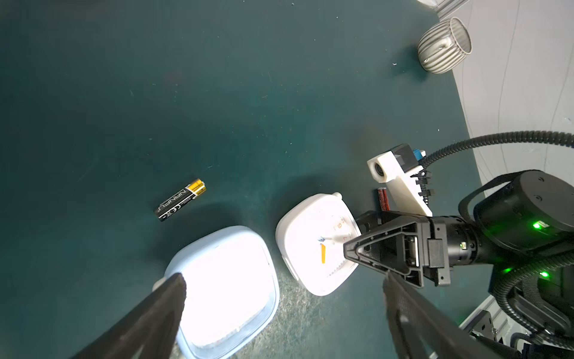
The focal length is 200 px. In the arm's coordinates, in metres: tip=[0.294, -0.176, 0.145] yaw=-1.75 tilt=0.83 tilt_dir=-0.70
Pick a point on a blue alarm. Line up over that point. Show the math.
Blue alarm: pixel (223, 289)
Spot straight below the gripper: (233, 258)
Gap right in the image ≈ -0.007 m
Gap up in the image ≈ -0.023 m
Image right, in the arm's axes = (cos(yaw), sin(yaw)) = (cos(-1.75), sin(-1.75)) = (-0.178, -0.984)
Image up, in the arm's axes = (-sin(yaw), cos(yaw)) = (0.984, -0.178)
Move = gap right × image right + gap up × image up = -0.007 × (-0.178, -0.984) + (-0.023) × (0.984, -0.178) = (-0.021, 0.011) m
Goal = tip + move = (0.294, -0.176) + (-0.021, 0.011) = (0.273, -0.165) m
Length of the move = √((-0.021)² + 0.011²) = 0.024 m
Lined up before the move (within 0.02 m)? 0.024 ≥ 0.02, so no
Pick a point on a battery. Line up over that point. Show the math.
Battery: pixel (180, 201)
Spot straight below the gripper: (233, 258)
Gap right in the image ≈ -0.046 m
Gap up in the image ≈ 0.047 m
Image right, in the arm's axes = (cos(yaw), sin(yaw)) = (cos(-1.75), sin(-1.75)) = (-0.178, -0.984)
Image up, in the arm's axes = (-sin(yaw), cos(yaw)) = (0.984, -0.178)
Move = gap right × image right + gap up × image up = -0.046 × (-0.178, -0.984) + 0.047 × (0.984, -0.178) = (0.054, 0.037) m
Goal = tip + move = (0.294, -0.176) + (0.054, 0.037) = (0.348, -0.139) m
Length of the move = √(0.054² + 0.037²) = 0.065 m
Lined up before the move (within 0.02 m)? 0.065 ≥ 0.02, so no
